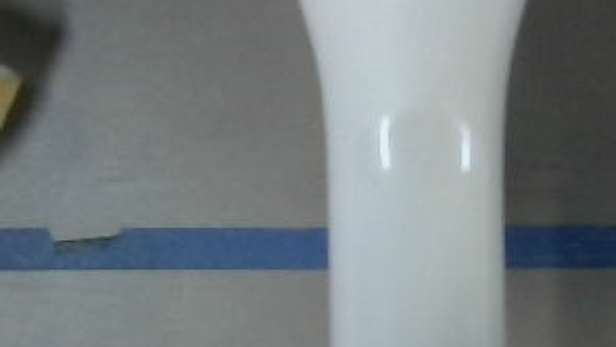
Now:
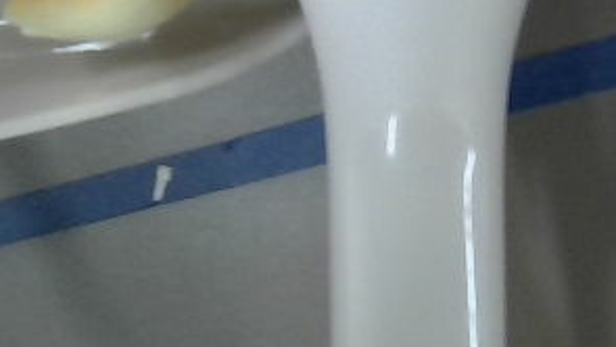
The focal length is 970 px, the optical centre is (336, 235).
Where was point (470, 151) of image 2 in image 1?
moved
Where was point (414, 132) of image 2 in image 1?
moved
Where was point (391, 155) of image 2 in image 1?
moved
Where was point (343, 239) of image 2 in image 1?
moved
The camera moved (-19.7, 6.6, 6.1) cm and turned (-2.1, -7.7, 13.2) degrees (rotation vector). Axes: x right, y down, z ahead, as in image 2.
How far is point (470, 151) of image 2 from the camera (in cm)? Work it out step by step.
Match in image 1: it moved, so can't triangulate
Depth ≈ 11.8 cm
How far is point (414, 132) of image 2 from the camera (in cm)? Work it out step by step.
Match in image 1: it moved, so can't triangulate
Depth ≈ 11.7 cm
